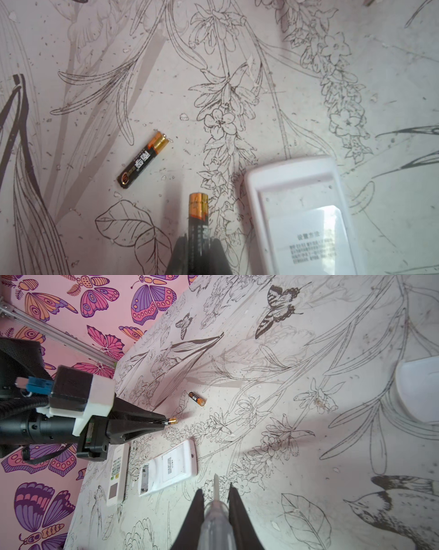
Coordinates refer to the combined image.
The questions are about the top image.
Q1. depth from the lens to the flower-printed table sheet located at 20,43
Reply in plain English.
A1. In this image, the depth of the flower-printed table sheet located at 20,43 is roughly 14.8 centimeters.

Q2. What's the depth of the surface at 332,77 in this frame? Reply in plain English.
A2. The surface at 332,77 is at a depth of 14.8 centimeters.

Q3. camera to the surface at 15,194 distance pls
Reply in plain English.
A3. In this image, the depth of the surface at 15,194 is roughly 13.2 centimeters.

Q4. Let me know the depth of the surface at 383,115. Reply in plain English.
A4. Looking through the camera, the surface at 383,115 is about 14.5 centimeters away.

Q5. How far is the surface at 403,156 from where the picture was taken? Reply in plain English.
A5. The camera sees the surface at 403,156 at a depth of 14.2 centimeters.

